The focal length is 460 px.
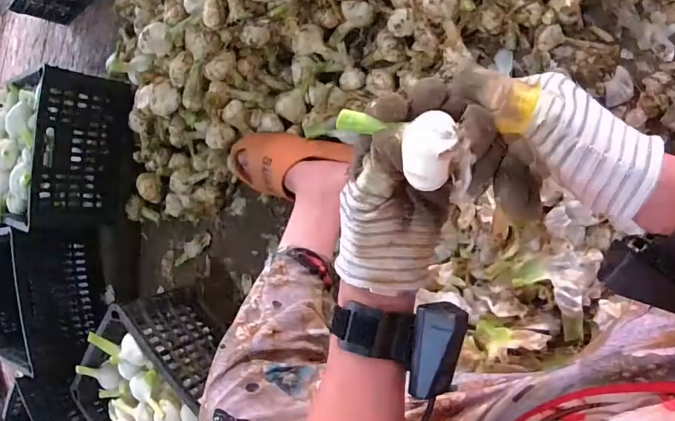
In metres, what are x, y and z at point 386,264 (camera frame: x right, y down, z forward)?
(0.032, 0.036, 0.306)

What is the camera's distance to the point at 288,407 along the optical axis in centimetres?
44.2

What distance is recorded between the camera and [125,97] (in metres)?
0.894

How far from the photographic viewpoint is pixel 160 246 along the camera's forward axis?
37.35 inches

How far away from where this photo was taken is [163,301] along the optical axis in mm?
794

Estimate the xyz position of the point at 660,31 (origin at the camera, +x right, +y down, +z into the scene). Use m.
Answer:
(0.437, -0.264, 0.490)

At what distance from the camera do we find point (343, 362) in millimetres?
322

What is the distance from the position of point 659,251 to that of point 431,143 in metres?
0.151

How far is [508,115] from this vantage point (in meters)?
0.212

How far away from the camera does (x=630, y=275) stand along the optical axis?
228 mm

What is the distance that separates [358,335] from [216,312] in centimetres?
59.7

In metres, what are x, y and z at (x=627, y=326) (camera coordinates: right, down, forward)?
(0.251, 0.107, 0.338)

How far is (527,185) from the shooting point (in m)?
0.265

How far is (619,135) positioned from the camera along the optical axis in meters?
0.201
